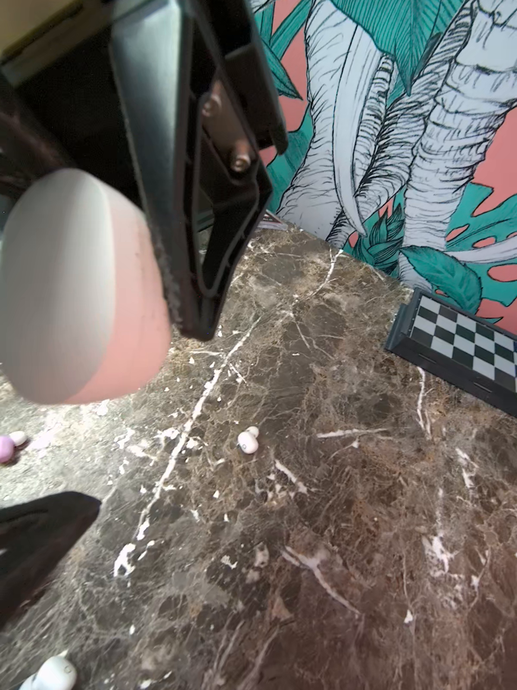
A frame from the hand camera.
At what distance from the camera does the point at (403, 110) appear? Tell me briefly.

Looks like 44.8 centimeters.

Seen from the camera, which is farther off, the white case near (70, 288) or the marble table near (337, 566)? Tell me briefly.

Looks like the marble table.

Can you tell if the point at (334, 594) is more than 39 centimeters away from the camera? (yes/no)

no

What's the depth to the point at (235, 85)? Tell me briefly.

Looks like 10.4 centimeters.

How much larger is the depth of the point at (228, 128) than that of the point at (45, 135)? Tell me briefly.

Just about 3.6 centimeters.

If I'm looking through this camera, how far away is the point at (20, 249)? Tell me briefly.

Roughly 7.3 centimeters.

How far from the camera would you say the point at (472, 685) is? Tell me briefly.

That's 22.2 centimeters.

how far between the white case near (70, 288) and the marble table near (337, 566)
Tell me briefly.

Straight line: 29.1 centimeters.

